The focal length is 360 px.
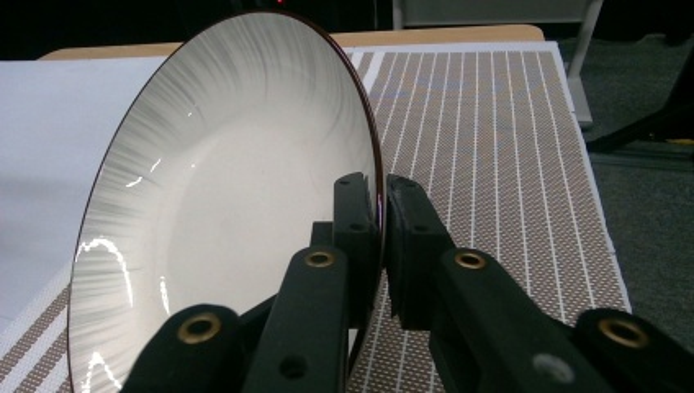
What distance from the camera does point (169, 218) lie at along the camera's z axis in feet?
0.611

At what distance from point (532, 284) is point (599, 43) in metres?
2.197

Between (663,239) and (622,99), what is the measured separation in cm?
74.3

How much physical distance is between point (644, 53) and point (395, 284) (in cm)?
224.1

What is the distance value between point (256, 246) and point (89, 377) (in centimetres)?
8.8

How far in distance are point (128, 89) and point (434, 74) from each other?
34.0 cm

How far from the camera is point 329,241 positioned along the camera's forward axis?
0.273 ft

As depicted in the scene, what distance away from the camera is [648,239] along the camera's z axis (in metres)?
0.995

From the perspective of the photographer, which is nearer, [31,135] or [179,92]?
[179,92]

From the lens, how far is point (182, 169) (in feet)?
0.613

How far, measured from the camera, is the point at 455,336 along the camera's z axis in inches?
2.57

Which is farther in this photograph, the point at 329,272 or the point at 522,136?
the point at 522,136

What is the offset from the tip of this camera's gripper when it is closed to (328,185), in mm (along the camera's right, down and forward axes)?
(-16, -11, 27)

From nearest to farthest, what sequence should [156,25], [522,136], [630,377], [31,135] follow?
1. [630,377]
2. [522,136]
3. [31,135]
4. [156,25]

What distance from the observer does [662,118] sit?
115.7 cm

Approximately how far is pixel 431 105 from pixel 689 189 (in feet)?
4.253

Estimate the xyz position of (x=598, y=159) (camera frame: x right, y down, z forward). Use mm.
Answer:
(890, -129, 1248)

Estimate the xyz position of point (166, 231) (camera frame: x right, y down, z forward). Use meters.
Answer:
(-0.094, 0.019, 0.185)

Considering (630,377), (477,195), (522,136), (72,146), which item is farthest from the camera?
(72,146)

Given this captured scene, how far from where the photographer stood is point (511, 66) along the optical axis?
0.300 meters

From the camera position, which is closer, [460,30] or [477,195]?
[477,195]

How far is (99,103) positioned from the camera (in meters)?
0.388

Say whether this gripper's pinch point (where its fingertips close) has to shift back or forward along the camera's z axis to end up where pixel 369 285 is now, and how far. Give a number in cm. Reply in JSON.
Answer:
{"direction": "back", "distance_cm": 3.5}

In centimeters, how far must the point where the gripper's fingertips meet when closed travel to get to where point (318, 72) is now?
5.9

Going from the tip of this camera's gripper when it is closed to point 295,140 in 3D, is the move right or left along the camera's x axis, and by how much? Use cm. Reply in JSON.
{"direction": "left", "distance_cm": 3.1}

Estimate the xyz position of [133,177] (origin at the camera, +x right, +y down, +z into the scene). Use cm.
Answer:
(-11.3, -1.0, 18.7)

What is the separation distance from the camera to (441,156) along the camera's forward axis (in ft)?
0.766
